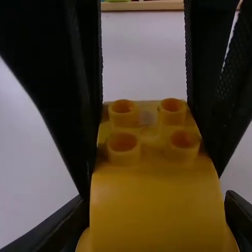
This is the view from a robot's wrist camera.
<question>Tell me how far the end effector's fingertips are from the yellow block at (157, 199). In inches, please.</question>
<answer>~1.8 inches</answer>
